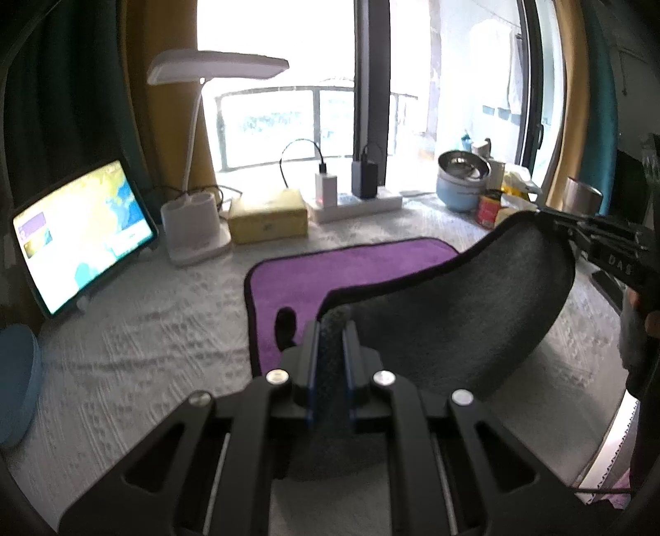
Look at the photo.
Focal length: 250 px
Which one is more in the foreground, the grey underside near (454,313) or the point at (369,362)? Tell me briefly.
Answer: Going with the point at (369,362).
How far apart, point to point, are the white desk lamp near (194,231) and the grey underside near (454,313) (centimetres)? Tell me briefly.
Answer: Approximately 36.2 cm.
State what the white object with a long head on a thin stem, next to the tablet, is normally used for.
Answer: Lighting up a desk or table.
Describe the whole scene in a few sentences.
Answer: A black gripper reaches over a table with a pale textured covering, where a cloth with a purple side and a dark grey side is partly folded over. A lit tablet, a white desk lamp, a yellow box and a power strip with plugs stand on the table, with bowls and other items to the right. Behind the table is a bright window framed by yellow and teal curtains, and another black gripper device is visible at the right edge.
How far away from the viewer does the white desk lamp near (194,231) sit (centimetres)? Tell me briefly.
Answer: I'd estimate 34.9 cm.
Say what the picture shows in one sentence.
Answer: The picture shows a black gripper over a table by a bright window, with a partly folded purple and dark grey cloth in front of it.
